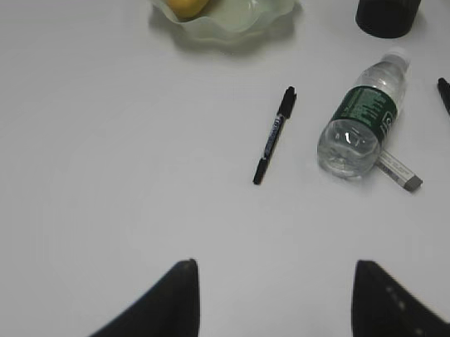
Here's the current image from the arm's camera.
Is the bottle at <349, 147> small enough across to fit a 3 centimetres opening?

No

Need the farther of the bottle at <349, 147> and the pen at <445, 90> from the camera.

The pen

